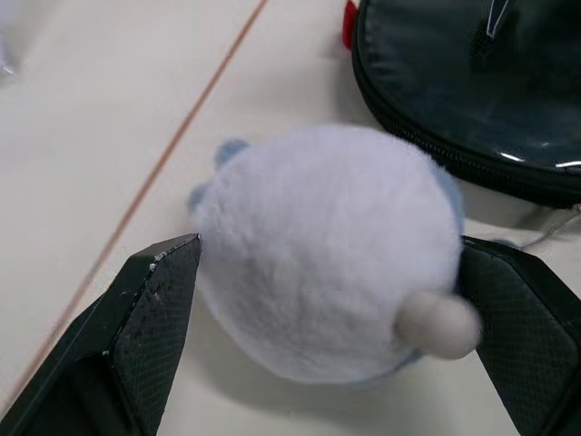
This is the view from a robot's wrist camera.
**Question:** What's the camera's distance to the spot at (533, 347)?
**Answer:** 6.4 cm.

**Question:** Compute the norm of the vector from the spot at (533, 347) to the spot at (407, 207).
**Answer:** 3.5 cm.

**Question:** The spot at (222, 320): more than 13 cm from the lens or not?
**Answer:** No.

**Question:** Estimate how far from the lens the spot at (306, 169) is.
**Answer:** 8.7 cm.

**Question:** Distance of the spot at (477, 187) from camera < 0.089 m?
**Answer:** No.

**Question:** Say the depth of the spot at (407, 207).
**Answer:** 8.0 cm.

